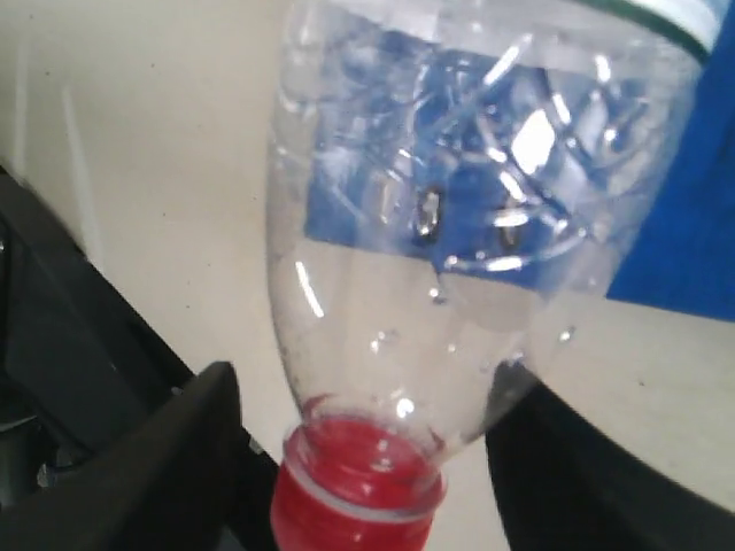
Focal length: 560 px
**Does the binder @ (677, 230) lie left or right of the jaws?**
right

